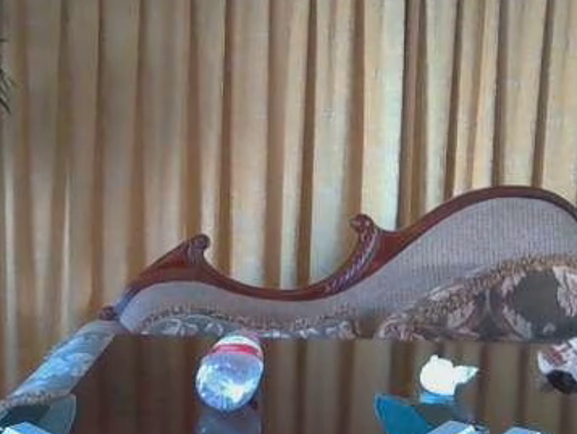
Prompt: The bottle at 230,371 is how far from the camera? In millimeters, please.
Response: ~698 mm

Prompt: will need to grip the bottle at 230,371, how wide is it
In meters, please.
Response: ~0.073 m

